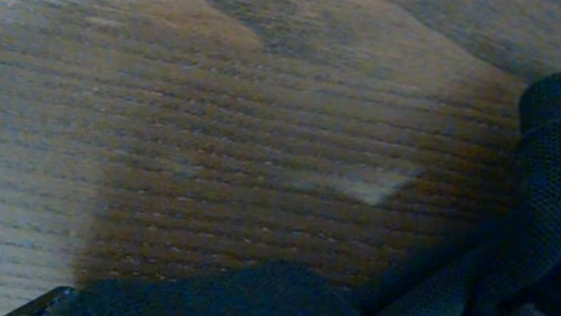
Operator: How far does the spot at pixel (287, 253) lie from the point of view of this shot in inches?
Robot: Its depth is about 4.1 inches.
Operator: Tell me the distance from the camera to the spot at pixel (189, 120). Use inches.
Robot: It's about 3.6 inches away.
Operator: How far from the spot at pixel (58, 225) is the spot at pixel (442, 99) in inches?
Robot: Roughly 3.6 inches.
